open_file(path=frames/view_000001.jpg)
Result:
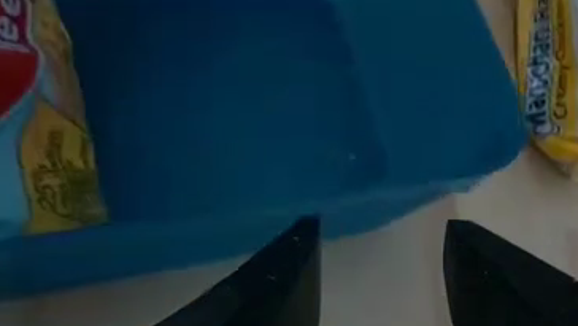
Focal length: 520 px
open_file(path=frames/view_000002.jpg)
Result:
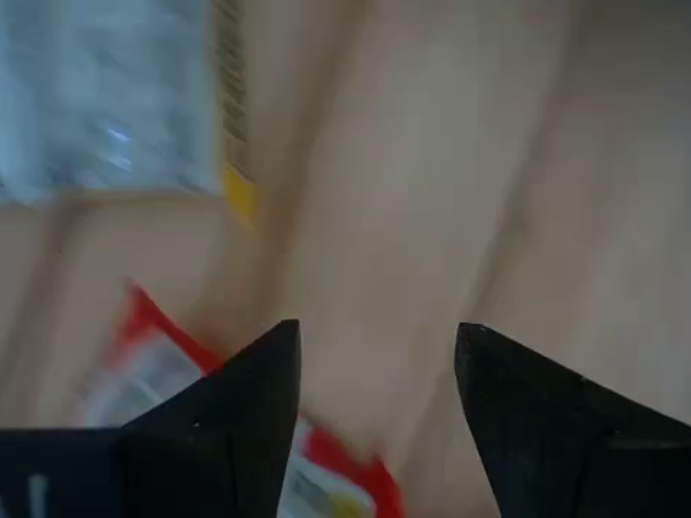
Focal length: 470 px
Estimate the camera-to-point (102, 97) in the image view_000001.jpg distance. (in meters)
0.181 metres
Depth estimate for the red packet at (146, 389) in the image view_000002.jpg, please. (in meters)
0.172 metres
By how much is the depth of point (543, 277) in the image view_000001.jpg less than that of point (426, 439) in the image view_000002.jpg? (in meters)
0.113 metres
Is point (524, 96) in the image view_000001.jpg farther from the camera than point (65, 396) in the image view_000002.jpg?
Yes
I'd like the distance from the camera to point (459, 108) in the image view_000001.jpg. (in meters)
0.158 metres
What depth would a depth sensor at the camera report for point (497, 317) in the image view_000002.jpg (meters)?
0.182 metres
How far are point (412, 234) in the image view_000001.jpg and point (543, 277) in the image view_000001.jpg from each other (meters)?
0.111 metres
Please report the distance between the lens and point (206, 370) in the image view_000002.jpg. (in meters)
0.173 metres
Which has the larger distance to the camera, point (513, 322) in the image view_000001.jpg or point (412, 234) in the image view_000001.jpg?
Point (412, 234) in the image view_000001.jpg
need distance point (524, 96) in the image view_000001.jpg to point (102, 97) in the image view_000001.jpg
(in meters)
0.165 metres
